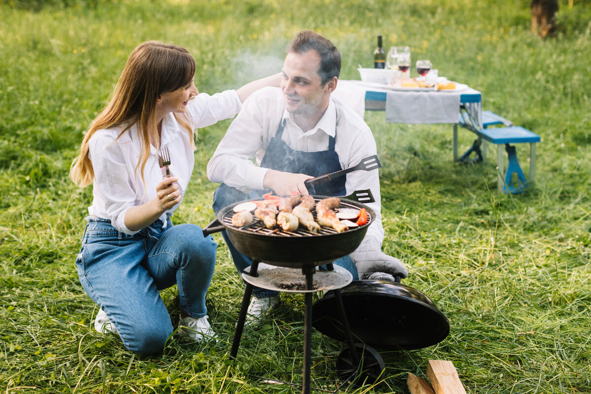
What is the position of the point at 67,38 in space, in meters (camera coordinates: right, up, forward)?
(-4.59, 3.18, 9.34)

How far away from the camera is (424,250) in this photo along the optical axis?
13.0ft

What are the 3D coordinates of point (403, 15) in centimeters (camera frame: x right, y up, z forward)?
(285, 481, 1230)

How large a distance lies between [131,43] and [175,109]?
7.66 meters

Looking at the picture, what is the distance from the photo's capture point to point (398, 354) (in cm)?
269

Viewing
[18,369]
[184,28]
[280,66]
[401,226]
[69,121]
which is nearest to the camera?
[18,369]

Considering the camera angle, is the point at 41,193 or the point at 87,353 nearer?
the point at 87,353

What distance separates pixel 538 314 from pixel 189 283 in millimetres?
2292

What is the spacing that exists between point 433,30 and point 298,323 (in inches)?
398

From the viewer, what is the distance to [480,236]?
428 cm

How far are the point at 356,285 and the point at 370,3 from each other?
12.2m

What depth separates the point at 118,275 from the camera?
2.52 metres

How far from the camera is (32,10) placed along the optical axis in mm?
12516

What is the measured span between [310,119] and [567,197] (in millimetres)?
3658

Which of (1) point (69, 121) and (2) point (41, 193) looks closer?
(2) point (41, 193)

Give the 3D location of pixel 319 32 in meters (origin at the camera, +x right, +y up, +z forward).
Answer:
(0.52, 3.52, 9.91)

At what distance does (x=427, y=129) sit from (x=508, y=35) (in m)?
6.04

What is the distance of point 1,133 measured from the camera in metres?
6.00

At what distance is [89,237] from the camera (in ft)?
8.59

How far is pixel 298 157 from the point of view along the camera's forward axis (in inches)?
120

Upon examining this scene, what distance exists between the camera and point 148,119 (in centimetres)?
251

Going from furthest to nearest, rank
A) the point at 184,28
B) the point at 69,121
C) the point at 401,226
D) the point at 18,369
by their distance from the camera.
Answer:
the point at 184,28 → the point at 69,121 → the point at 401,226 → the point at 18,369

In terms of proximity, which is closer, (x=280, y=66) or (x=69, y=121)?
(x=69, y=121)
